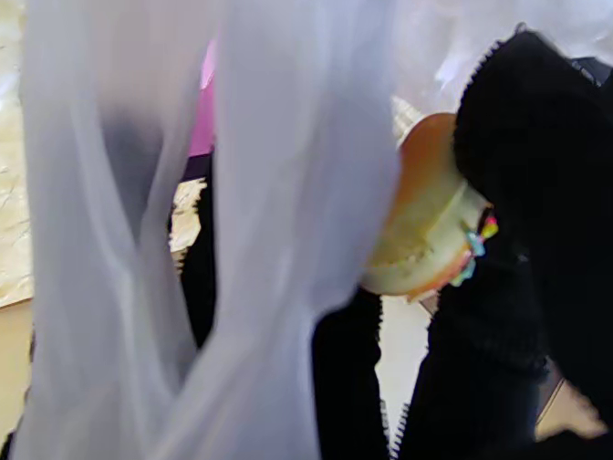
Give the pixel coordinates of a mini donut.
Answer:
[424, 218]

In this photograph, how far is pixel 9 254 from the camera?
38.0 centimetres

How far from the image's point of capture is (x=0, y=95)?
10.07 inches

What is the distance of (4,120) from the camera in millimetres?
271

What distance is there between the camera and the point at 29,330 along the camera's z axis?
44.9 cm
